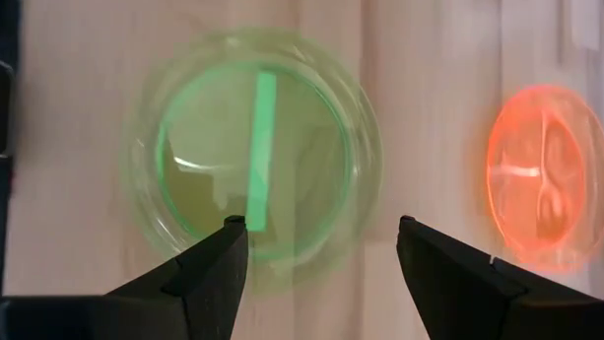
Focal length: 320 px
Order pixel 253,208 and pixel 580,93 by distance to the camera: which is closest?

pixel 253,208

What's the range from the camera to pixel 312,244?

around 209 millimetres

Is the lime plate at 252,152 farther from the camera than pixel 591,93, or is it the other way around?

pixel 591,93

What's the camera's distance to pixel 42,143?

around 161 millimetres

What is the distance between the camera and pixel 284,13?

around 215 millimetres

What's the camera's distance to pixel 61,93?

around 165 millimetres

